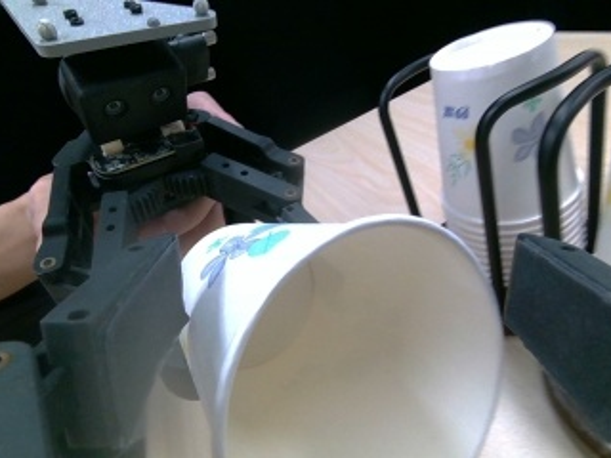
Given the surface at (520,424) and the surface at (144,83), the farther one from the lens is the surface at (520,424).
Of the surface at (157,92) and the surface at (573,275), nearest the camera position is the surface at (573,275).
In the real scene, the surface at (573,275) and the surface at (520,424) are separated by 5.6 inches, point to point.
